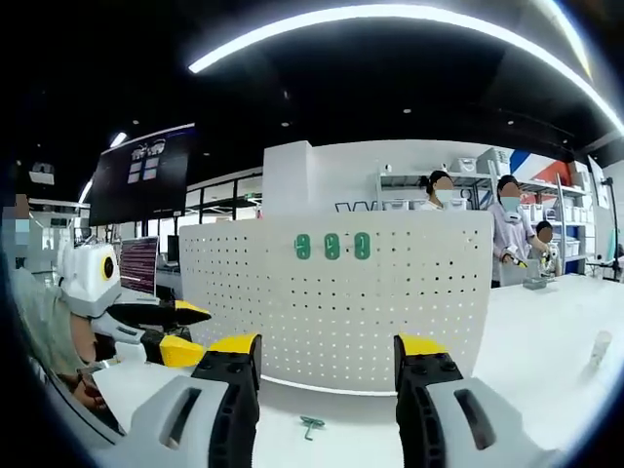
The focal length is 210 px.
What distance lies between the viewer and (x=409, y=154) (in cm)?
258.8

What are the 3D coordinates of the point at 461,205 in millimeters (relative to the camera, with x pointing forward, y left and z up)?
(1929, -1561, 395)

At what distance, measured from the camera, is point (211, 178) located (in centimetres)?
403.0

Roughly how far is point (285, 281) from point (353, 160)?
2786 mm

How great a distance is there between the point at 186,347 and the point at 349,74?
2581mm

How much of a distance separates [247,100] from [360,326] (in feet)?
9.037

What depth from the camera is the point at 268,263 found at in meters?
0.384

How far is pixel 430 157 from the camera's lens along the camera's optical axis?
8.191ft

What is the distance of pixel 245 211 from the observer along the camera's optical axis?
385.4 cm

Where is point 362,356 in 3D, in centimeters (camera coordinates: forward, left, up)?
(34.0, -7.4, -21.8)

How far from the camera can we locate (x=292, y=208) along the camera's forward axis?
2.803 meters

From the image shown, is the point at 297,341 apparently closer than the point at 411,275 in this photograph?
No

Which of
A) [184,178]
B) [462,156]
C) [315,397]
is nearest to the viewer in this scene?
[315,397]

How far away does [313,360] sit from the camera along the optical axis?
364 millimetres

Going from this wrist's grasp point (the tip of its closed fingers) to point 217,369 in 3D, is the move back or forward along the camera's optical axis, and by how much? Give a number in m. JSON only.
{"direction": "back", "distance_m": 0.066}

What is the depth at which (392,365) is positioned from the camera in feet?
1.066

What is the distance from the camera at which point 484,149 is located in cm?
222.5

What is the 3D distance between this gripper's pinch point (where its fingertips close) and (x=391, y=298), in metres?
0.229

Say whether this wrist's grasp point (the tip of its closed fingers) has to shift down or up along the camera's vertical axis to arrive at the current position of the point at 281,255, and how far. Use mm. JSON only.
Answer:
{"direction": "up", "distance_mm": 26}

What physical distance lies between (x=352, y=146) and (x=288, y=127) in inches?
39.08

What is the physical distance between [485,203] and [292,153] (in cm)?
296.1

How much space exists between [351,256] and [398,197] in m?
2.591

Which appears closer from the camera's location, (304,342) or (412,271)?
(412,271)

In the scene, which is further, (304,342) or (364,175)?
(364,175)

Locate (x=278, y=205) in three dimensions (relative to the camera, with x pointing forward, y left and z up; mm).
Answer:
(2862, 632, 497)

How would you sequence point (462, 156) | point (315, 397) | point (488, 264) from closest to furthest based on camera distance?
point (488, 264) < point (315, 397) < point (462, 156)

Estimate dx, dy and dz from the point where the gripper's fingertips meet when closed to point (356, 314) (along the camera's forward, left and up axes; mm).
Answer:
(214, -47, -74)
